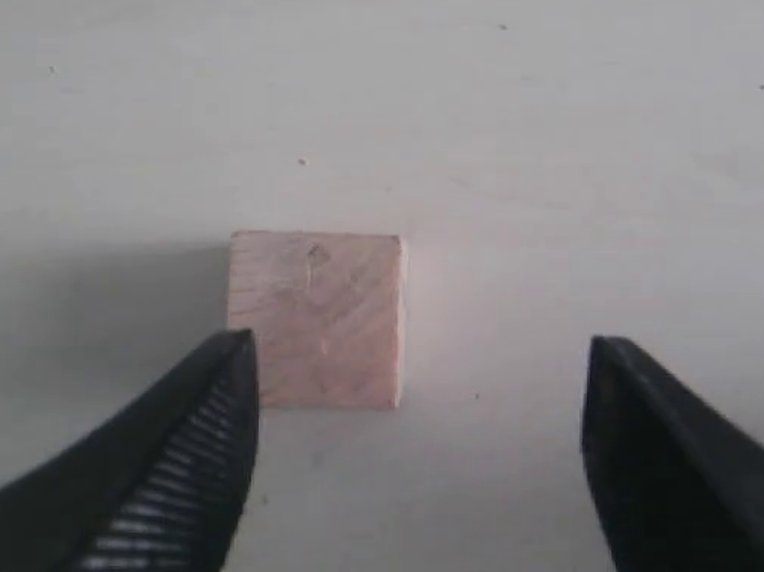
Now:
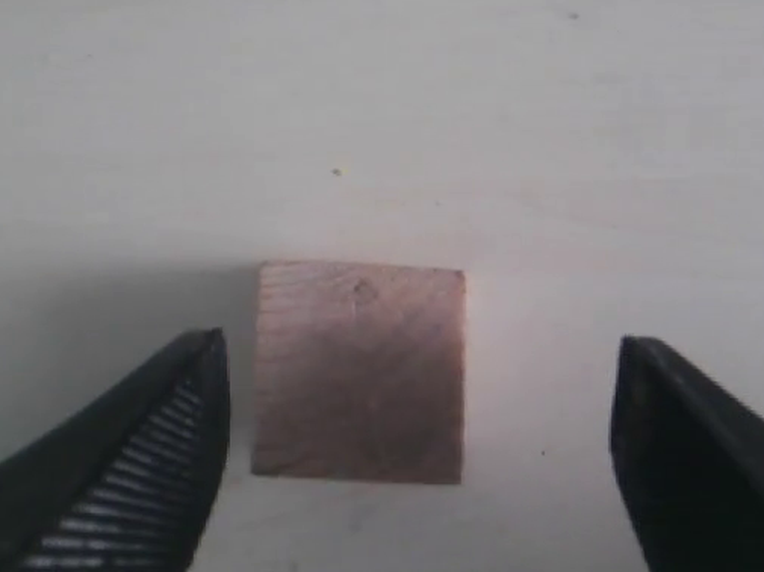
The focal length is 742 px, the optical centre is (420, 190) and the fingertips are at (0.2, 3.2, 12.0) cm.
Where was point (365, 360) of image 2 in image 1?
[317, 310]
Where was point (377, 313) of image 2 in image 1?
[328, 272]
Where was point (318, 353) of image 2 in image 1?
[279, 306]
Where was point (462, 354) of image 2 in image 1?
[397, 302]
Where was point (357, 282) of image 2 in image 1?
[312, 247]
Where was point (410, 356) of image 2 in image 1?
[355, 305]
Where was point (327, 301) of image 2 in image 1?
[287, 264]
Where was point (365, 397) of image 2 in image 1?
[317, 340]
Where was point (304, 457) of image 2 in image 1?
[268, 391]
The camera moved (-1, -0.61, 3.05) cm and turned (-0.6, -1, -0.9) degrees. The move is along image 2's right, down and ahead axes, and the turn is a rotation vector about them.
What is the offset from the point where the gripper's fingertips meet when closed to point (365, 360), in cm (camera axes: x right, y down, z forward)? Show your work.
Match in image 1: (317, 310)
Lens distortion: small
Without the rotation = (317, 310) rotated by (0.6, 1, 0.9) degrees = (329, 300)
Shift in y = 300 − 360 = -60 px
Pixels from centre = 300 − 190 = 110 px
Depth = (focal length × move down − pixels from centre × move ahead) / shift = (742 × (-0.61) − 110 × 3.05) / (-60) = (-452.62 − 335.5) / (-60) = -788.12 / (-60) = 13.1 cm
Right of the camera = (x − centre x) × depth / focal length = (365 − 420) × 13.1 / 742 = -1.0 cm
Down from the camera = (y − centre y) × depth / focal length = (360 − 190) × 13.1 / 742 = 3.0 cm
Offset = (right, down, depth) − fingertips = (-1.0, 3.0, 13.1) − (0.2, 3.2, 12.0) = (-1.2, -0.2, 1.1) cm
If I closed now, would that point be between the fingertips? maybe
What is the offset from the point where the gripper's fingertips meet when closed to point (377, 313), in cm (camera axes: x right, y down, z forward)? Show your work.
Match in image 1: (328, 272)
Lens distortion: small
Without the rotation = (328, 272) rotated by (0.6, 1, 0.9) degrees = (340, 263)
Shift in y = 263 − 313 = -50 px
Pixels from centre = 263 − 190 = 73 px
Depth = (focal length × move down − pixels from centre × move ahead) / shift = (742 × (-0.61) − 73 × 3.05) / (-50) = (-452.62 − 222.65) / (-50) = -675.27 / (-50) = 13.5 cm
Right of the camera = (x − centre x) × depth / focal length = (377 − 420) × 13.5 / 742 = -0.8 cm
Down from the camera = (y − centre y) × depth / focal length = (313 − 190) × 13.5 / 742 = 2.2 cm
Offset = (right, down, depth) − fingertips = (-0.8, 2.2, 13.5) − (0.2, 3.2, 12.0) = (-1.0, -1.0, 1.5) cm
If I closed now, would that point be between the fingertips? no
